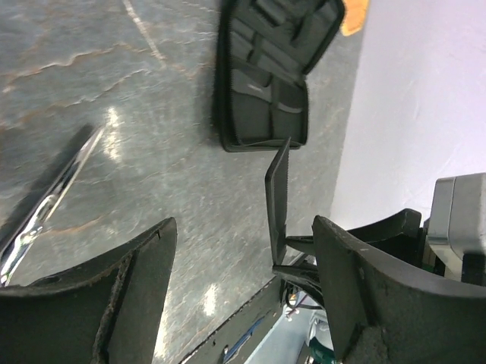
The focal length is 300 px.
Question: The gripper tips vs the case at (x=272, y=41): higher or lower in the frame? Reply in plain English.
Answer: The gripper tips are lower in the frame.

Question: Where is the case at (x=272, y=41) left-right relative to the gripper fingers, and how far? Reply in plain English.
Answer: 2.9 centimetres right, approximately.

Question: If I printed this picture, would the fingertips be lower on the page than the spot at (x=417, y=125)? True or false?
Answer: True.

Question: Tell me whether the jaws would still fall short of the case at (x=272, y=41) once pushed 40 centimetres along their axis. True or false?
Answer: false

